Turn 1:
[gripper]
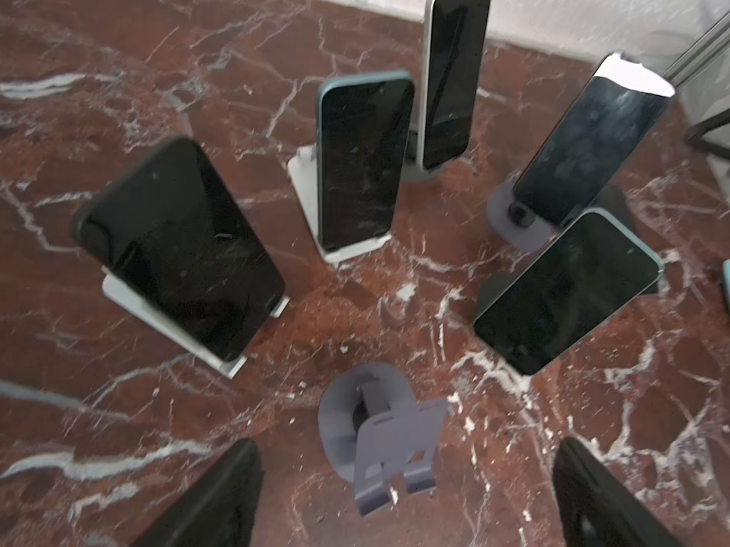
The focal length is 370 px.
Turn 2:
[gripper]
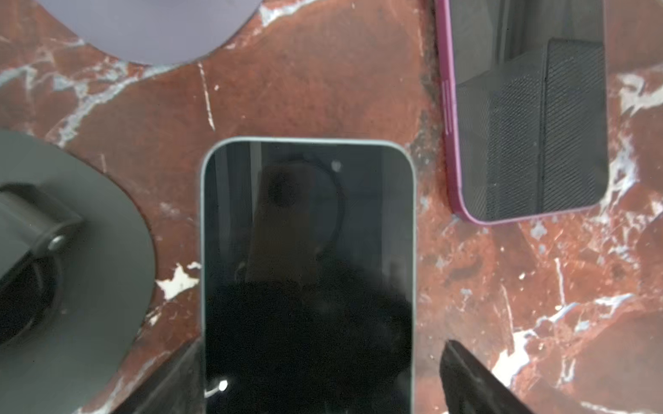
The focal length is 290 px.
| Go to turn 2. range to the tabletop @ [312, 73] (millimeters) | 102 |
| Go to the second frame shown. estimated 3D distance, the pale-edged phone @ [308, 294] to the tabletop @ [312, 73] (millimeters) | 73 |
